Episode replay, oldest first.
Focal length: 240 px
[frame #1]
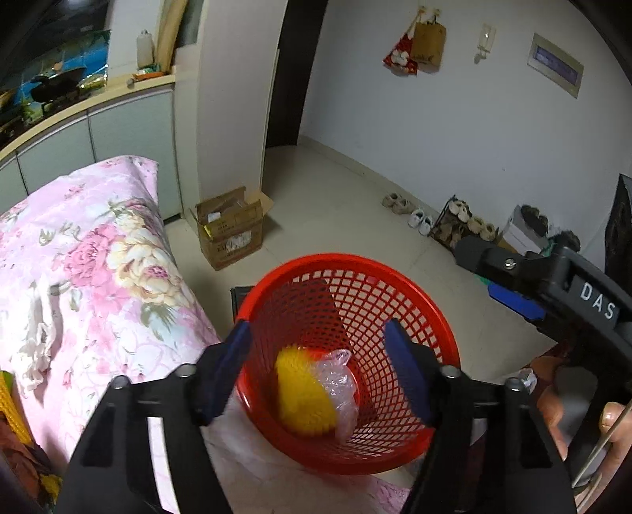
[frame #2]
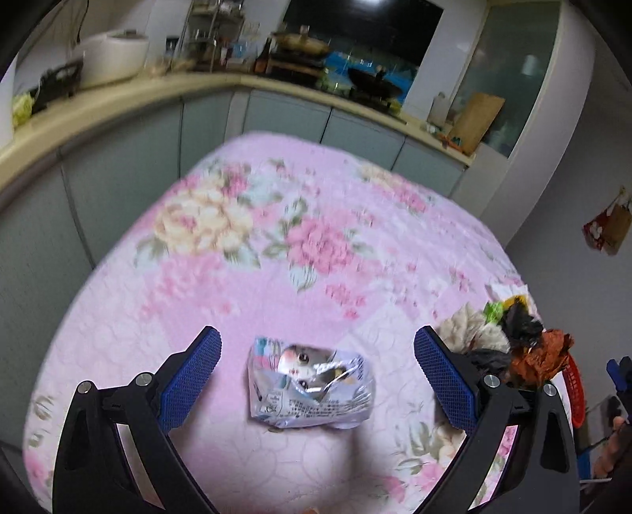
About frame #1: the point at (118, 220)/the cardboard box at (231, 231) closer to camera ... The point at (118, 220).
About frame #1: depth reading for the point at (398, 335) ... 99 millimetres.
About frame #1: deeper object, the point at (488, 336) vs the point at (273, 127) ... The point at (273, 127).
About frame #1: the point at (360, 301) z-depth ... 288 millimetres.
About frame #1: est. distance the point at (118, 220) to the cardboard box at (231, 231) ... 741 millimetres.
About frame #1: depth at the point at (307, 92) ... 1841 millimetres.
